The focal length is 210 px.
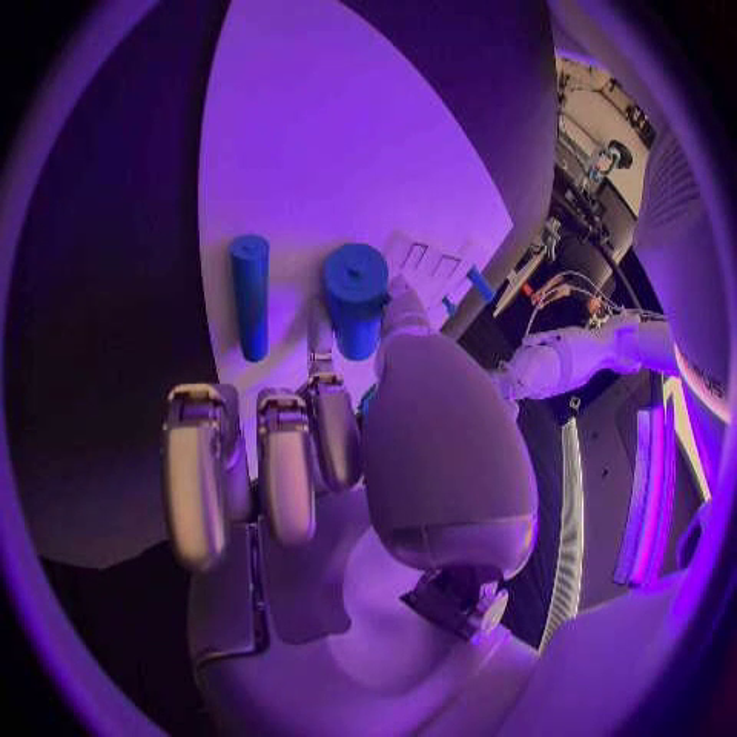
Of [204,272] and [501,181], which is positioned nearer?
[204,272]

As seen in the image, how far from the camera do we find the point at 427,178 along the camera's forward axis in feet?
0.338

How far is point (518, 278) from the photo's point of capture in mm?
1283

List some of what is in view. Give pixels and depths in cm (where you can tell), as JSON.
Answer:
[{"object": "slimmer blue rod", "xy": [252, 297], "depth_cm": 7.0}, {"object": "blue cylinder", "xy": [355, 297]}]

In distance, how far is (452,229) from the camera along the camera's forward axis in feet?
0.521

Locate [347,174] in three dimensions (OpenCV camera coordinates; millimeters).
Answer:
(-7, -68, 76)

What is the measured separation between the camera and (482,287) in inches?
9.10

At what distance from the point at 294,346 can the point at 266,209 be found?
0.268ft

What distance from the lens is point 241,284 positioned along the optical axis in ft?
0.217

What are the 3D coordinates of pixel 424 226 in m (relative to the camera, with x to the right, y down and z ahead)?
(0.044, -0.082, 0.134)

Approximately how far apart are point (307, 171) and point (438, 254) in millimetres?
107

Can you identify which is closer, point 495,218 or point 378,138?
point 378,138

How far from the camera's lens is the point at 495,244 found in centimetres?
26.3

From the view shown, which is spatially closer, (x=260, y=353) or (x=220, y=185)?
(x=220, y=185)

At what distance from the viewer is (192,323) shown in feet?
0.245

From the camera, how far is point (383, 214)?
4.13 inches

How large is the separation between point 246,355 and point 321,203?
0.067 metres
